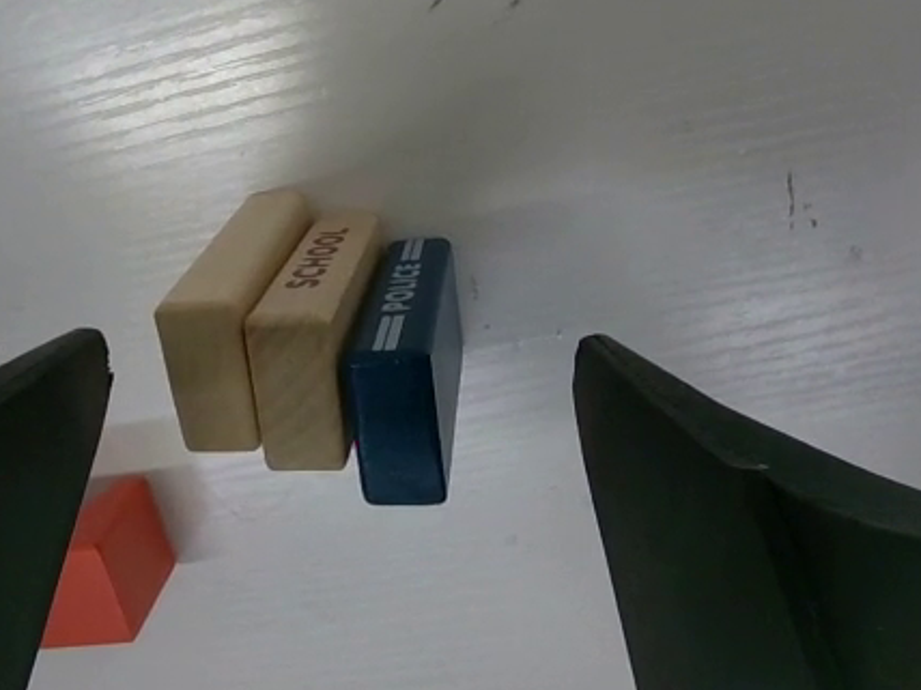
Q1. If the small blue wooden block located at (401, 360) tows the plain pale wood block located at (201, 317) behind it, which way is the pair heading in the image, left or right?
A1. right

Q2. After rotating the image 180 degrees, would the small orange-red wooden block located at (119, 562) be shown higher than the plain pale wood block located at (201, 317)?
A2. yes

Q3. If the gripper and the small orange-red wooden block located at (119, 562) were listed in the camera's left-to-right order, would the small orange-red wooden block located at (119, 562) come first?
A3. yes

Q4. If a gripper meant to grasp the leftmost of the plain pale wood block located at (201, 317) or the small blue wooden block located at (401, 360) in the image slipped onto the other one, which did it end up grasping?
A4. the small blue wooden block

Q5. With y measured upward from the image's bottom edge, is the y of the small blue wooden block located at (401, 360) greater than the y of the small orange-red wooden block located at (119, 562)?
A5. yes

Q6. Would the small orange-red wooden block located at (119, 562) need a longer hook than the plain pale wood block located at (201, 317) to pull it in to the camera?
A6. yes

